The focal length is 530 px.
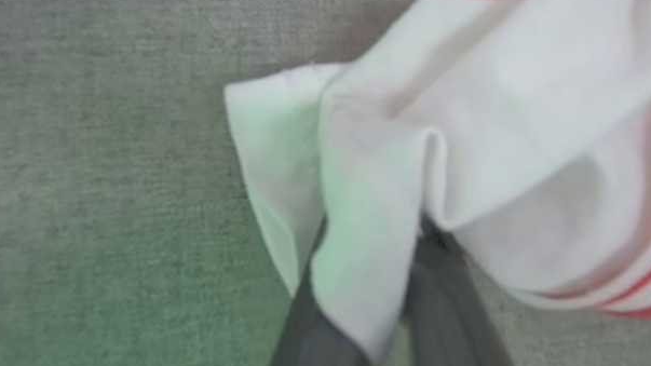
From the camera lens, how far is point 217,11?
10.5cm

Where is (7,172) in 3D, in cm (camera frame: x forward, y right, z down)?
(10.2, -5.7, -0.2)

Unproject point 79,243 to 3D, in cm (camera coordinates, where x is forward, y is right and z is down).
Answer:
(10.3, -4.4, 1.0)

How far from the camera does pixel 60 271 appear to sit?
10.3 cm

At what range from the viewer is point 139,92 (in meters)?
0.104

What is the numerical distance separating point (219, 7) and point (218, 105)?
0.020 meters

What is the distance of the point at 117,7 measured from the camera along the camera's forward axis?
0.338 feet

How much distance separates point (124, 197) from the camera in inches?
4.08

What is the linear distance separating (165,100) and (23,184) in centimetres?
2.8

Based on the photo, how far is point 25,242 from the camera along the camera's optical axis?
0.102 meters

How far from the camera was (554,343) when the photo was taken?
11.8 centimetres

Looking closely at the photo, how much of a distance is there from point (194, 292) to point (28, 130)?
1.67 inches

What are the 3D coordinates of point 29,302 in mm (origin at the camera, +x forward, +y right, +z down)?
(103, -52, 21)

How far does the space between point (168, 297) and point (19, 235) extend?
28 mm

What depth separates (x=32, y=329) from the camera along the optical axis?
0.103 m

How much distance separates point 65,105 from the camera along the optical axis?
102 millimetres
